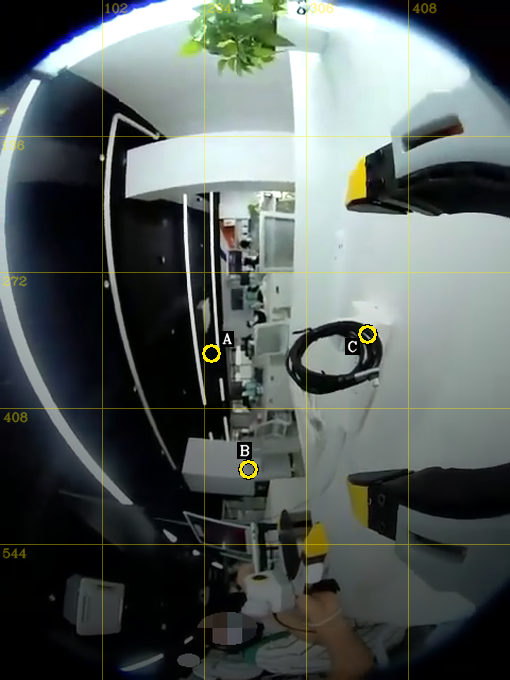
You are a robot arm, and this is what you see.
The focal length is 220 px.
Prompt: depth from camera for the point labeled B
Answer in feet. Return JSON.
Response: {"result_ft": 14.1}

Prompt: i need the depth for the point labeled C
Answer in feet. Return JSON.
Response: {"result_ft": 0.7}

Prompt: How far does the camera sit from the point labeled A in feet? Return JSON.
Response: {"result_ft": 16.5}

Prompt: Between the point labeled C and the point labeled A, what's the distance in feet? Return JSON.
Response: {"result_ft": 16.2}

